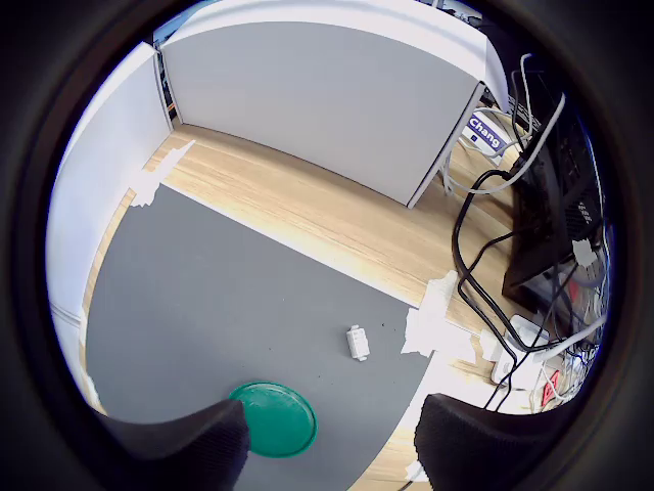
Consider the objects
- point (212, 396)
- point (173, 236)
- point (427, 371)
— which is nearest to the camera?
point (212, 396)

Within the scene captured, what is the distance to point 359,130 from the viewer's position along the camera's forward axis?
0.755ft

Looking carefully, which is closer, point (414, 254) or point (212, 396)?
point (212, 396)

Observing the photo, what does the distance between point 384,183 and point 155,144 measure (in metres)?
0.316

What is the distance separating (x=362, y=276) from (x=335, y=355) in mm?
77

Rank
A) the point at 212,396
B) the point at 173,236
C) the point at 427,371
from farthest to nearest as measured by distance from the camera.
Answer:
the point at 173,236, the point at 427,371, the point at 212,396

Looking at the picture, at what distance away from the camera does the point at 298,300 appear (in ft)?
0.835

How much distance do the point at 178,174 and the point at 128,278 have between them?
0.472ft

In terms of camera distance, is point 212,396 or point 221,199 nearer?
point 212,396

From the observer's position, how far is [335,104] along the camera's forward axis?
0.694ft

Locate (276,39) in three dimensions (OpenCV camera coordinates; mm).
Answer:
(-43, -172, 152)

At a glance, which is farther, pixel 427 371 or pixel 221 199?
pixel 221 199

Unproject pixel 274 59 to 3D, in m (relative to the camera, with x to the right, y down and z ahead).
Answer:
(-0.047, -0.164, 0.178)

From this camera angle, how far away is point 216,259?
0.855 ft

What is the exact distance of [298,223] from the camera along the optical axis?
0.281 meters

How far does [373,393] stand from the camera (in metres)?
0.229

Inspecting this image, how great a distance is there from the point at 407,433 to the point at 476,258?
0.198m

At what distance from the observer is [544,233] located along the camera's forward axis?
0.209 meters

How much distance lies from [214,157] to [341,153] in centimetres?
15.6

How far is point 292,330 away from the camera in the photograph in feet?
0.801

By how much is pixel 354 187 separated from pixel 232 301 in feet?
0.554

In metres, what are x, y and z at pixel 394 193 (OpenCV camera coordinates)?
(0.066, -0.061, 0.288)

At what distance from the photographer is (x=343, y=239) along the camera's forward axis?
27.9 cm
